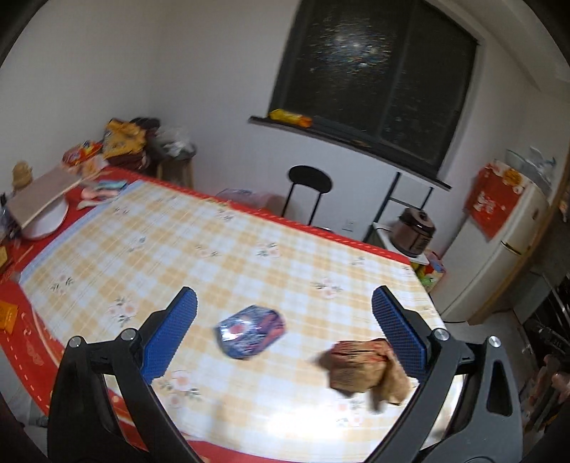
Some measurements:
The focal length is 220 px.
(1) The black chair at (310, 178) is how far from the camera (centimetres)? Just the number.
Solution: 113.6
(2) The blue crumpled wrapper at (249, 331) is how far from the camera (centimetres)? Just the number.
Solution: 34.9
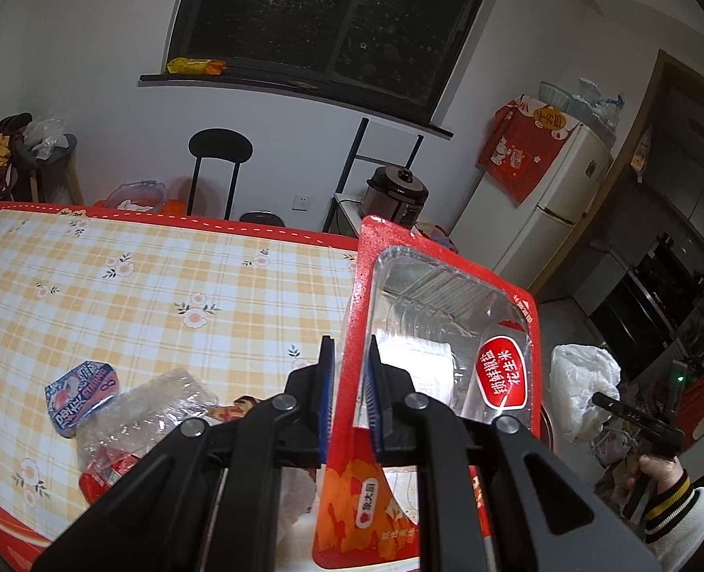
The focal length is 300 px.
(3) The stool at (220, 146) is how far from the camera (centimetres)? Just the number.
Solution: 88.3
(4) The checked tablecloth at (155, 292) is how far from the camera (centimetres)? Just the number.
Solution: 39.8
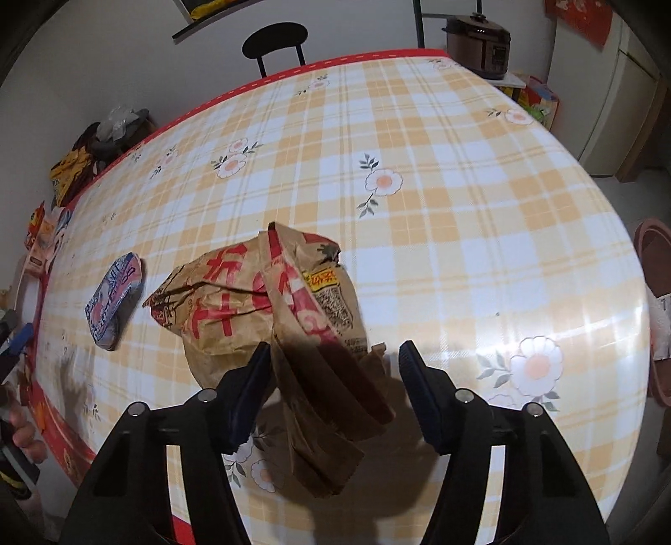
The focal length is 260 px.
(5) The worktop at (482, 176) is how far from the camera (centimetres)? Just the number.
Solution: 17.4
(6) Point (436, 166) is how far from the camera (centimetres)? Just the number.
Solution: 19.0
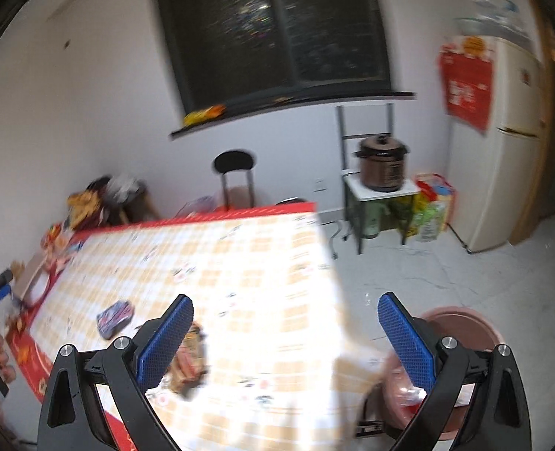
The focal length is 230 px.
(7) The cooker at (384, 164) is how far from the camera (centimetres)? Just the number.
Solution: 102.6
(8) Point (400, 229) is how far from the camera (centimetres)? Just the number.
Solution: 142.0
